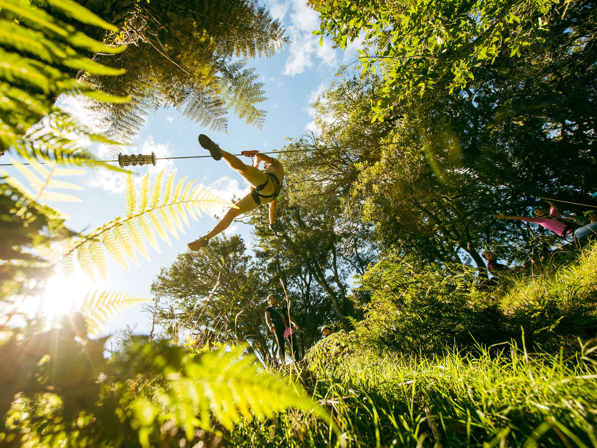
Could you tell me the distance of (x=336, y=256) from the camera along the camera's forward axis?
1363cm

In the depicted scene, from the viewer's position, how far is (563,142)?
21.6 feet

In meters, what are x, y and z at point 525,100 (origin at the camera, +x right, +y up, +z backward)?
(6.51, 3.55, -6.59)

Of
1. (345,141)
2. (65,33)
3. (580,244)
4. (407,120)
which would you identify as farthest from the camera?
(345,141)

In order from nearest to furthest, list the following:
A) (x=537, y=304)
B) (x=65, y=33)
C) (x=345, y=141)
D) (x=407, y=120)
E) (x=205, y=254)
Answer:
(x=65, y=33) → (x=537, y=304) → (x=407, y=120) → (x=345, y=141) → (x=205, y=254)

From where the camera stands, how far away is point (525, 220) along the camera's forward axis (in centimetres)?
510

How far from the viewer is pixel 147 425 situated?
52 cm

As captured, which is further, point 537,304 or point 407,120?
point 407,120

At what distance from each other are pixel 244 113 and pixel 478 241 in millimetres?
9483

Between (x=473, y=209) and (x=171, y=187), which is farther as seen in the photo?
(x=473, y=209)

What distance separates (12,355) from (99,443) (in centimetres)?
25

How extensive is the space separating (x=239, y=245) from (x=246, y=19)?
11.7 m

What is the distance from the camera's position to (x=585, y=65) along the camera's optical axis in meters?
6.23

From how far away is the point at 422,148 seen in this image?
21.2 ft

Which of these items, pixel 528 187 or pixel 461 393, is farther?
pixel 528 187

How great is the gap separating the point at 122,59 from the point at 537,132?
32.9 feet

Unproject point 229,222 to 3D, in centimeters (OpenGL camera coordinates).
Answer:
(-102, 2, -336)

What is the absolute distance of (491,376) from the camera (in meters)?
1.20

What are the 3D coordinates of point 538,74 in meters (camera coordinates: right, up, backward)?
(6.65, 4.14, -6.37)

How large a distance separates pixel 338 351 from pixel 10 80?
331 cm

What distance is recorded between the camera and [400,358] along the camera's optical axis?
2.53 metres

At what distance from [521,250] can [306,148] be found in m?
7.81

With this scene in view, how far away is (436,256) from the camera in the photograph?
8.10 m
